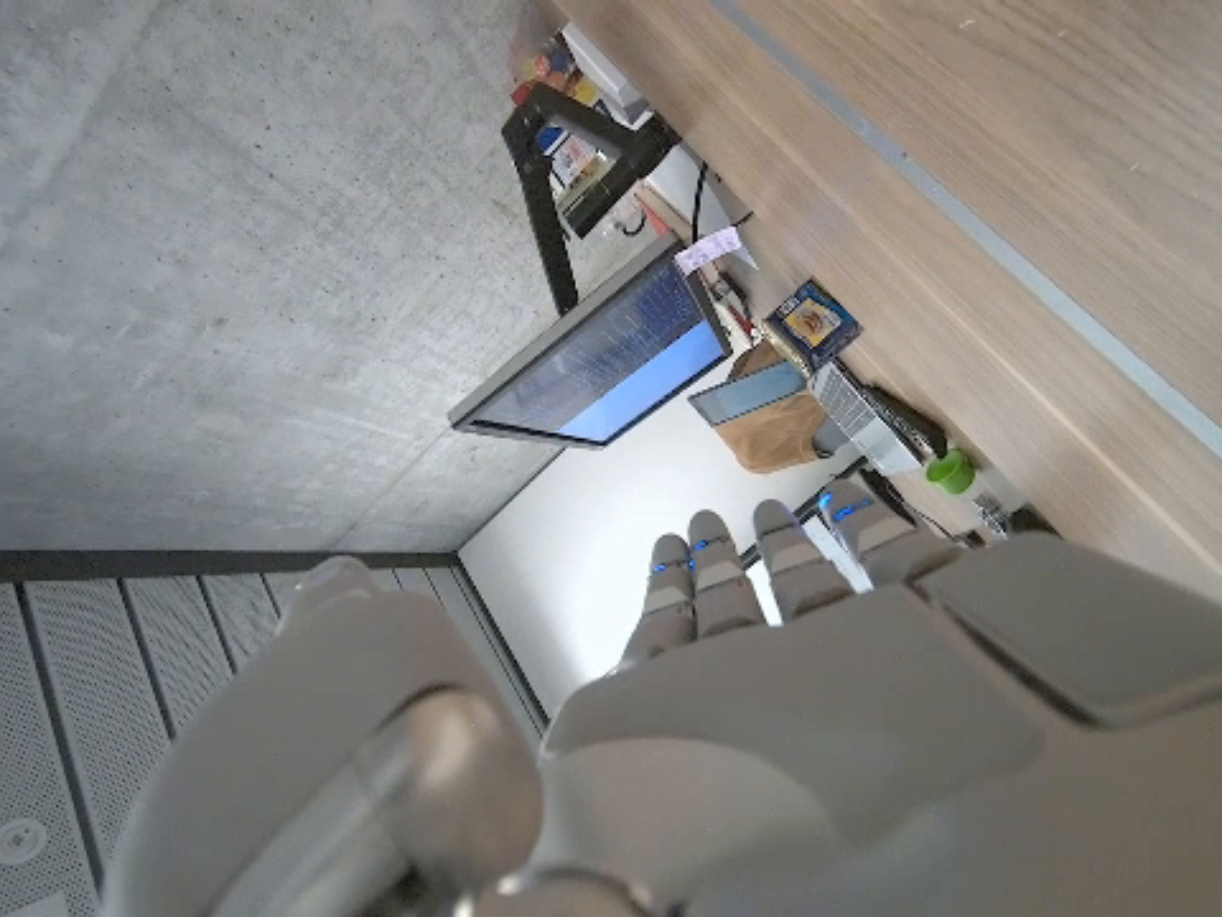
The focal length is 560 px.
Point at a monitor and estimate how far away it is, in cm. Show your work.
Position in the image: (630, 347)
Endpoints: (518, 437), (705, 288)
Size in pixels = sqrt((705 - 518)^2 + (437 - 288)^2) = 239 px
Actual size ≈ 36.5 cm
Distance = focal length * actual size / size in pixels = 560 * 36.5 / 239 = 85.5 cm
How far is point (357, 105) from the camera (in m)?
1.053
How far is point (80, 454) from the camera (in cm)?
123.3
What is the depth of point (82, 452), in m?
1.232
